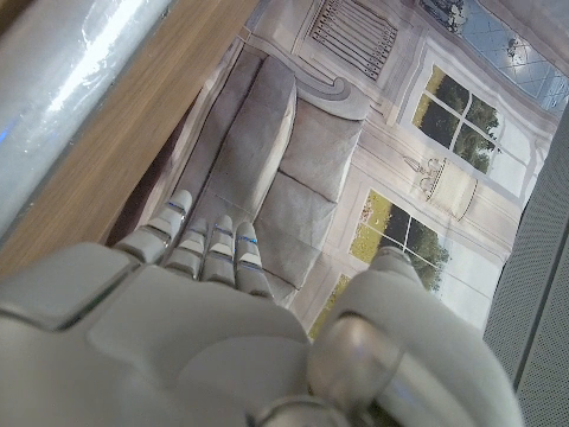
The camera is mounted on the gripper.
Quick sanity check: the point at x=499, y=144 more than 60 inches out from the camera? nope
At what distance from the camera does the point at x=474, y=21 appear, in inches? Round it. 28 inches
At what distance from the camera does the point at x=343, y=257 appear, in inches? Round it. 22 inches
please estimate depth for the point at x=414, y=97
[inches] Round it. 26 inches
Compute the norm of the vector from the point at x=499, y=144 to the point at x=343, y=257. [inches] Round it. 21 inches
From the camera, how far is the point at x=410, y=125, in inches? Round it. 26 inches
